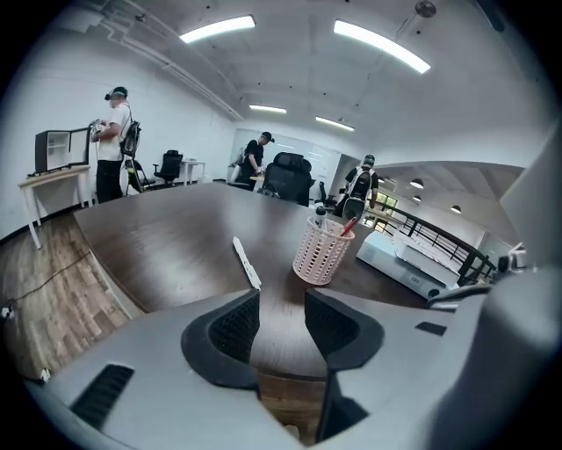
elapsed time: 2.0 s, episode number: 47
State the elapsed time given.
2.0 s
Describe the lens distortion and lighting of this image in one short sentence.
The image has strong fisheye distortion with dark corners, and the room is lit by bright ceiling lights.
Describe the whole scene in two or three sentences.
A gripper is held over a dark wooden table that has a white pen-like object and a perforated holder on it. Behind the table is a white-walled room with office chairs and long ceiling lights. Several people wearing dark caps are standing in the background.
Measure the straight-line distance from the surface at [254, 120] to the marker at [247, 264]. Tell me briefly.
The marker at [247, 264] lies at a distance from the surface at [254, 120] of about 6.00 meters.
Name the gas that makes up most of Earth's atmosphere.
Nitrogen
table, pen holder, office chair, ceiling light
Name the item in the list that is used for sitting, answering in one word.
Chair
